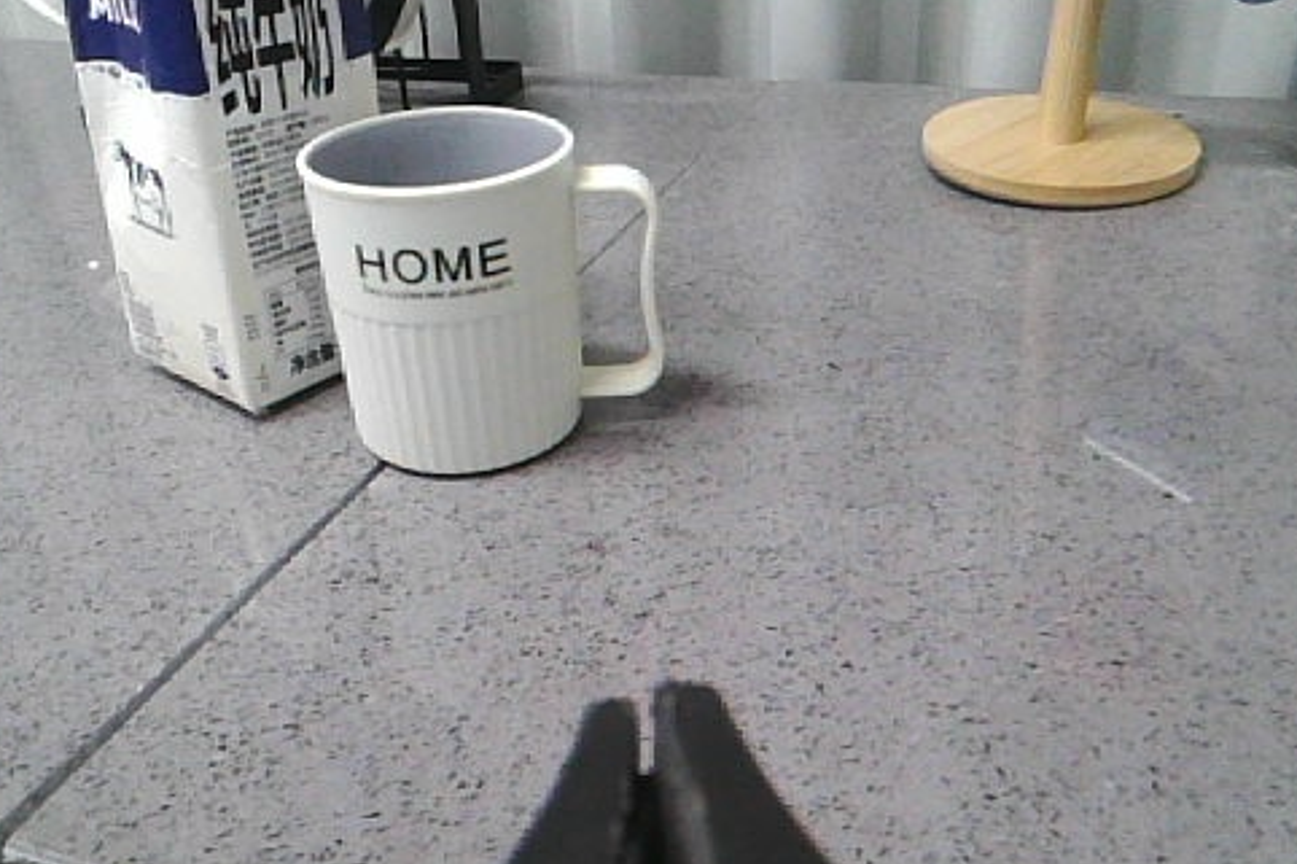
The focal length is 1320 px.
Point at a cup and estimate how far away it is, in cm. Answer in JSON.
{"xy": [466, 292], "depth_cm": 38.4}
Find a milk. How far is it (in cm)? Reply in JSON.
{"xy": [221, 119], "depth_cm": 40.2}
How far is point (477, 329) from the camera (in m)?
0.391
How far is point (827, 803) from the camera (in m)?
0.294
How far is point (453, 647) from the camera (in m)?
0.346
